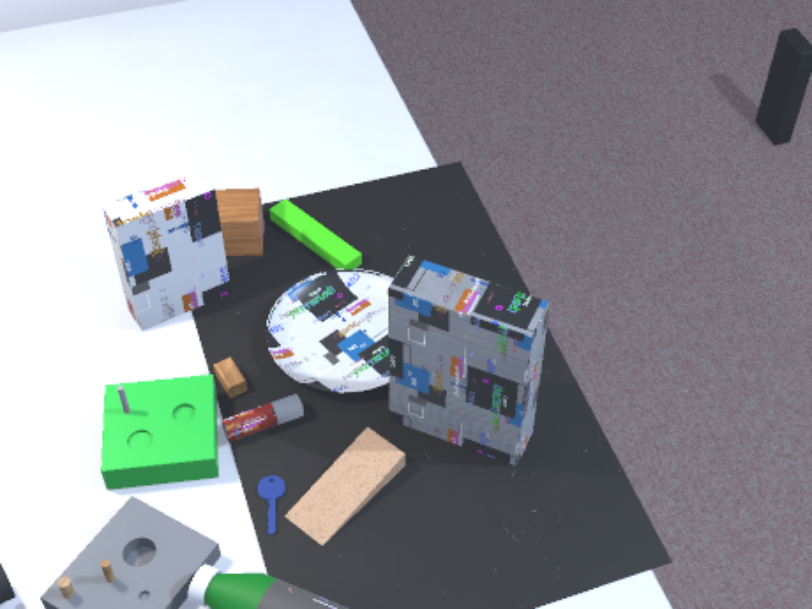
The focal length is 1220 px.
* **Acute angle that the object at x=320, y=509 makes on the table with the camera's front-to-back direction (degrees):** 41
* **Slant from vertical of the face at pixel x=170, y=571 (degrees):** 90
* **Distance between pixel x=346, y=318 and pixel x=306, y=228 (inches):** 5
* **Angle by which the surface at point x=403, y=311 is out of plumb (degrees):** 0
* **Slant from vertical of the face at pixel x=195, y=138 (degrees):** 90
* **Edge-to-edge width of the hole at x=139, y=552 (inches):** 1
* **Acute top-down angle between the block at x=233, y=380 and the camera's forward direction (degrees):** 31
